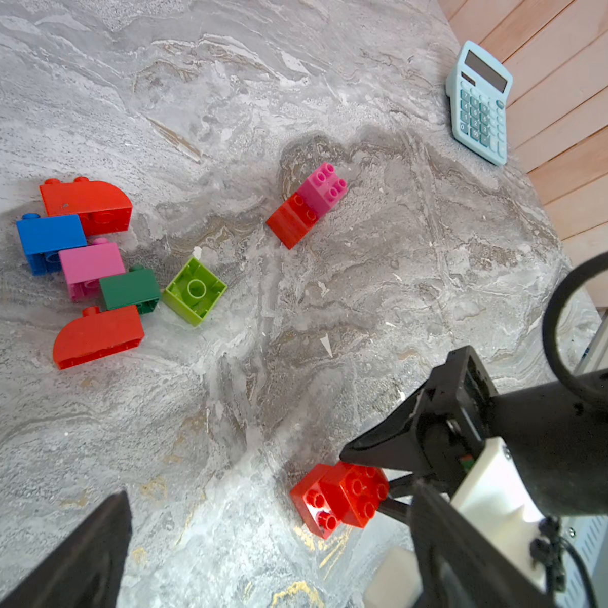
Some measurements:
Q1. Estimate from the photo: is the pink brick located at (92, 262) within 40 cm of the gripper's fingertips in a straight line?
A1. Yes.

Q2. which way should the blue brick located at (48, 235) move sideways to be horizontally centered in the image? one word please.
A2. right

Q3. Up or down: which image direction moves the gripper toward the blue brick located at (48, 235)?
A3. up

